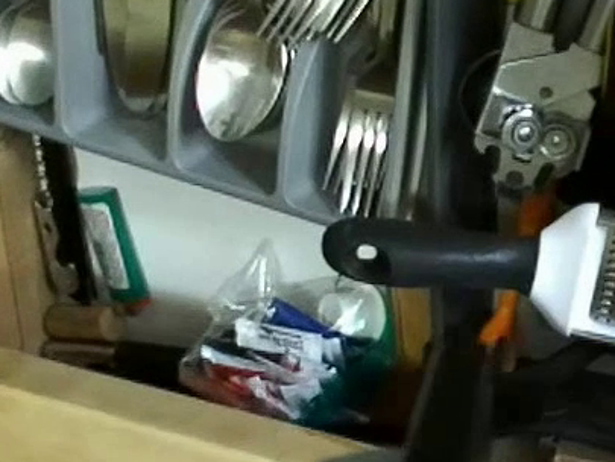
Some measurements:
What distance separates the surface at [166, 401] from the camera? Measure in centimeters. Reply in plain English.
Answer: The surface at [166, 401] sits 49.5 cm from the camera.
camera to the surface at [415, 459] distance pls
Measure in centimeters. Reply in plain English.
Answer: The range from the camera to the surface at [415, 459] is 12.5 cm.
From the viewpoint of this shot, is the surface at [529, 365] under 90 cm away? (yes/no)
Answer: Yes.
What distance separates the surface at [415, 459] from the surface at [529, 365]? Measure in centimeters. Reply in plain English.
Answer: Measured in 3D, the distance from the surface at [415, 459] to the surface at [529, 365] is 43.0 cm.
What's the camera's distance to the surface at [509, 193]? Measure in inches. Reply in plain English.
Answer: The distance from the camera to the surface at [509, 193] is 20.0 in.
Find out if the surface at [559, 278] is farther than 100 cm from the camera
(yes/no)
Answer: No.
